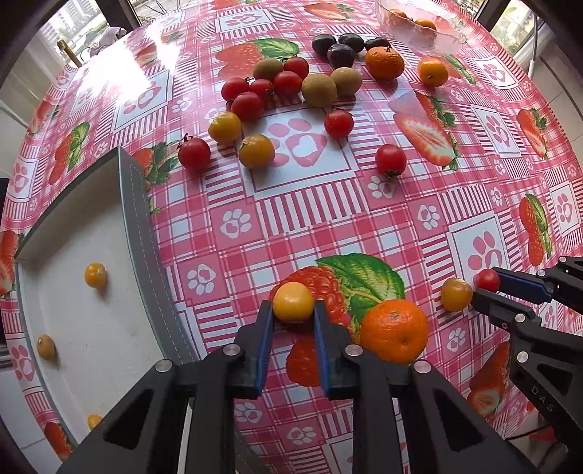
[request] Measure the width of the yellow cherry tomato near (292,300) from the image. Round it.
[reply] Approximately 0.02 meters.
